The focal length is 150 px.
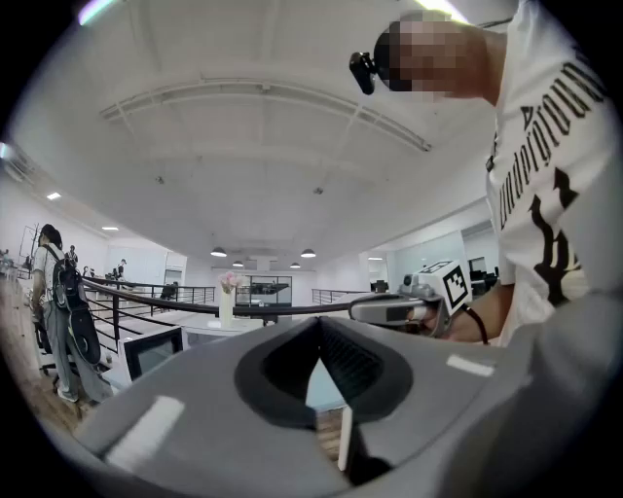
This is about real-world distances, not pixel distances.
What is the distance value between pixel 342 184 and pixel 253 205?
253.6cm

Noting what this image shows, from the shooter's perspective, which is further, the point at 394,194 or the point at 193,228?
the point at 193,228

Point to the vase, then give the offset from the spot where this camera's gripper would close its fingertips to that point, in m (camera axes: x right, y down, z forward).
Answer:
[227,302], offset (-0.462, 0.241, 0.593)

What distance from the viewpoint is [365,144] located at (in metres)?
2.283

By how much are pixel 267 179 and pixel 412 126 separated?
299.9 centimetres

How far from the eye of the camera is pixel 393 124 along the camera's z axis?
5.287ft

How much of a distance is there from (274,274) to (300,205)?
15.462 feet

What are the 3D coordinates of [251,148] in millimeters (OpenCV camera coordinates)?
(-1110, -1852, 2313)

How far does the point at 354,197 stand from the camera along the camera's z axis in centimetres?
387.8

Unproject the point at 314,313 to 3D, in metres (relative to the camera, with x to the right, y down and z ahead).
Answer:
(0.035, 0.666, 1.397)

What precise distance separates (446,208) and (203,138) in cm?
434.2

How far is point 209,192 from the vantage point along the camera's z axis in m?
3.263

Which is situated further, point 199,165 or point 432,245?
point 432,245

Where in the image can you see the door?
(151, 351)

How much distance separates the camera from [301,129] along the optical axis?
2058 mm

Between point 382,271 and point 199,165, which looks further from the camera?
point 382,271

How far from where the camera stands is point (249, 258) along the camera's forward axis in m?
7.209

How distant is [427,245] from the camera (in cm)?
367.4

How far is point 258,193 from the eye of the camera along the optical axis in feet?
11.617
